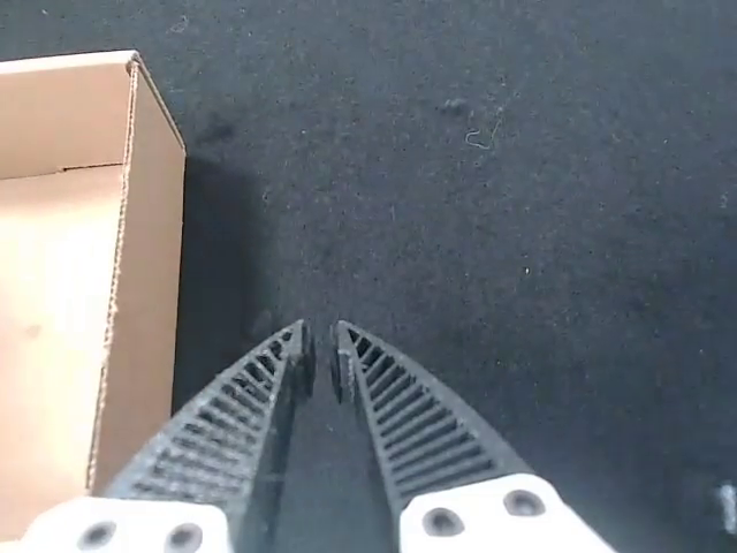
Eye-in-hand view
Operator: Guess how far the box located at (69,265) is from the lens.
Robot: 193 millimetres
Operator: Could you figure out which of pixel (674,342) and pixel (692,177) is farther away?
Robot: pixel (692,177)
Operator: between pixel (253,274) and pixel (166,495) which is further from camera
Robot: pixel (253,274)
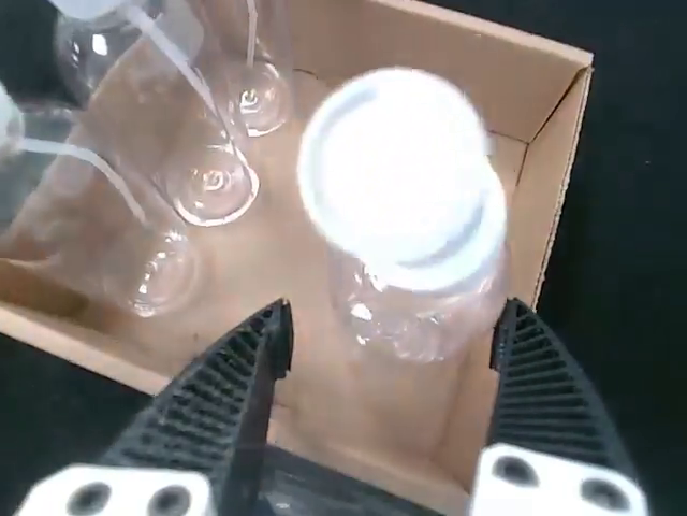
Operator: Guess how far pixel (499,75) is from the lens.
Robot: 179 millimetres
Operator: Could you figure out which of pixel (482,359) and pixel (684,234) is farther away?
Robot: pixel (684,234)
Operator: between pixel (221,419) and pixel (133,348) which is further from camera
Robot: pixel (133,348)
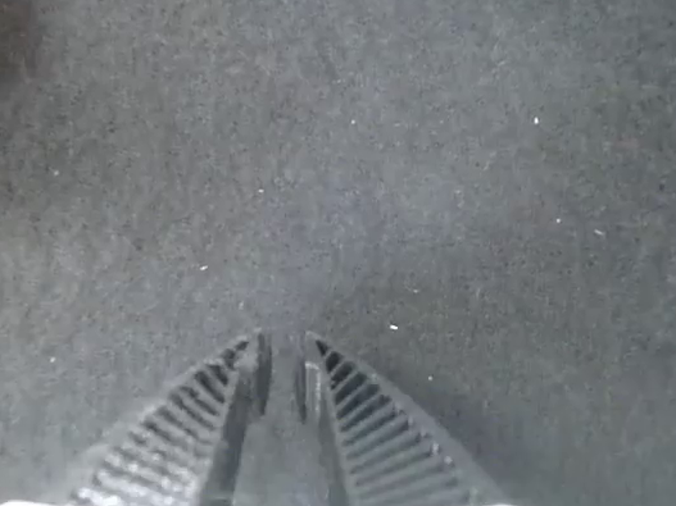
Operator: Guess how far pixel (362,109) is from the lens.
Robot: 149 millimetres
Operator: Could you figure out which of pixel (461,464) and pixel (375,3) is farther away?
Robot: pixel (375,3)
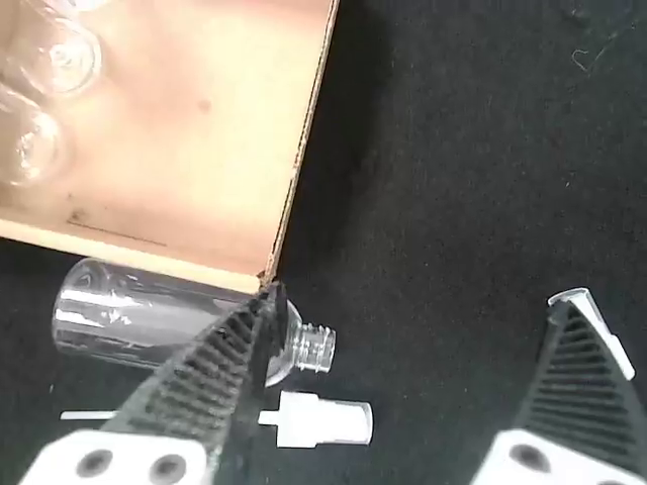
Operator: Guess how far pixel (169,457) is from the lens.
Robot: 74 millimetres
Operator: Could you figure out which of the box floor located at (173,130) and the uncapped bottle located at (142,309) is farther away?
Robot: the box floor
